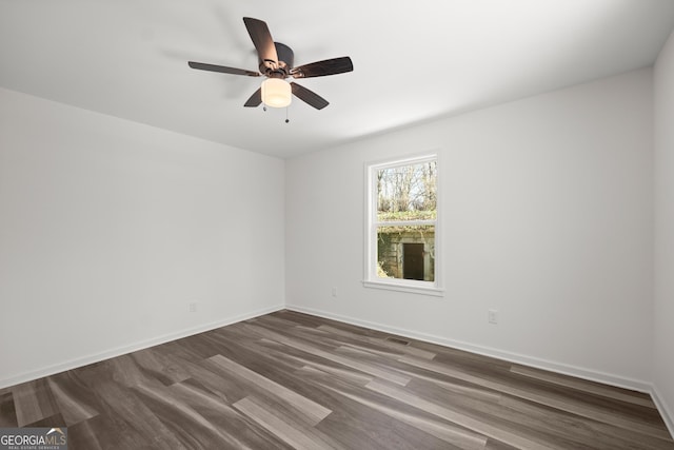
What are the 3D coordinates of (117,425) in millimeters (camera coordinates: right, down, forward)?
(-1444, 1316, 1914)

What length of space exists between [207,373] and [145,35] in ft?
8.66

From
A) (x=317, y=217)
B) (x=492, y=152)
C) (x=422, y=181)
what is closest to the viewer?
(x=492, y=152)

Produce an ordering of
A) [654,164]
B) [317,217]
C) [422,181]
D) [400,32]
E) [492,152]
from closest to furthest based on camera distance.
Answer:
1. [400,32]
2. [654,164]
3. [492,152]
4. [422,181]
5. [317,217]

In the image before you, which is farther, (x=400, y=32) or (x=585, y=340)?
(x=585, y=340)

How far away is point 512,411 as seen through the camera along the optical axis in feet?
6.61

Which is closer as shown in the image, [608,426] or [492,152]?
[608,426]

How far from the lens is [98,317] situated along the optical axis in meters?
2.92

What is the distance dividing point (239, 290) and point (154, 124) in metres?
2.37

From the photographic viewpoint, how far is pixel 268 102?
199cm

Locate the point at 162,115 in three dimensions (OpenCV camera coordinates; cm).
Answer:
(-184, -115, 306)

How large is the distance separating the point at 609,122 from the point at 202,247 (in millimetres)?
4376

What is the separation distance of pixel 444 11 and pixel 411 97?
105 centimetres

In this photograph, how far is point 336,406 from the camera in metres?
2.10

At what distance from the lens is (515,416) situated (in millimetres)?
1959

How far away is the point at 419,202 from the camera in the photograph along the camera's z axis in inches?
140

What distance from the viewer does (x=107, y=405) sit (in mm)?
2129

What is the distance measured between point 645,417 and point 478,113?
2.72 meters

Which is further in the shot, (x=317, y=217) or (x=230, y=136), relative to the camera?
(x=317, y=217)

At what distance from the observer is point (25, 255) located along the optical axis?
2.54 m

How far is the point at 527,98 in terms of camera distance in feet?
8.93

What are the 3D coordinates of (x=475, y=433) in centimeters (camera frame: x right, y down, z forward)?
(86, 129, 180)

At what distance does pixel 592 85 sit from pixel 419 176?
5.54ft
